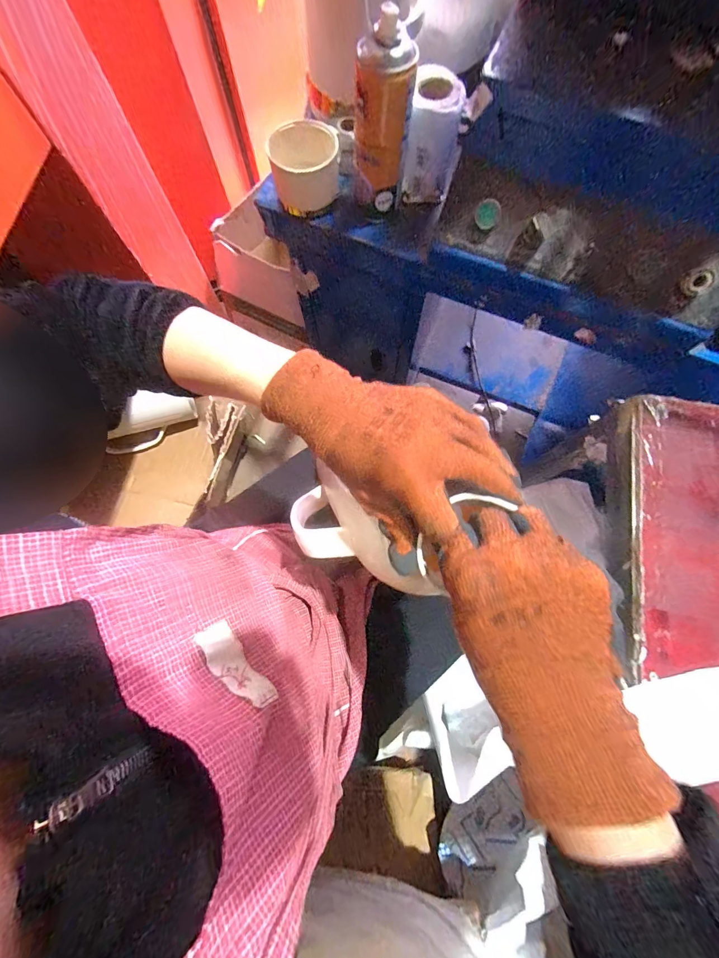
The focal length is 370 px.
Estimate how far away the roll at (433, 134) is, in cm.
49.2
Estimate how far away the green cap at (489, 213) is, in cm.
43.0
